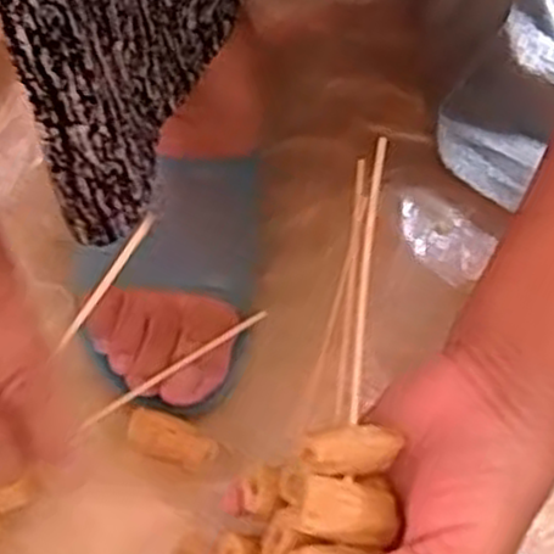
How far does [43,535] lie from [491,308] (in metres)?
0.23

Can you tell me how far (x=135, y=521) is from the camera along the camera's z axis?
0.43 m

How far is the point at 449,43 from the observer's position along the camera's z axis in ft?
1.67

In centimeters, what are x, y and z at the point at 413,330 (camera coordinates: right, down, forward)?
(7.1, 2.7, 48.7)

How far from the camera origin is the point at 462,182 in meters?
0.50

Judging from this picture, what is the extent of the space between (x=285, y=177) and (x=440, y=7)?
4.89 inches

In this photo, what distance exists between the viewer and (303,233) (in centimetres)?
49.1

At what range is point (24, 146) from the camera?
505 mm

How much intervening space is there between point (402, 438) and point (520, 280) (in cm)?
7.4

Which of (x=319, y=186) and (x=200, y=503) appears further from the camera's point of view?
(x=319, y=186)

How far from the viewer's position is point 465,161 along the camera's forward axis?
0.51m

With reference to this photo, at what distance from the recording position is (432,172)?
50.3cm

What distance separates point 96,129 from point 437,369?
0.515ft

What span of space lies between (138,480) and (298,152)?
200mm

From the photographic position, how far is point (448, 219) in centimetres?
49.2

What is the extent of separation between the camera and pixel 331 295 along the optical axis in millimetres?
457

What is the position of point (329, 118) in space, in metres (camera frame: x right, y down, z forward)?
(0.030, -0.091, 0.523)

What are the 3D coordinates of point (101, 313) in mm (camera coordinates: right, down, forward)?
(-86, 18, 446)
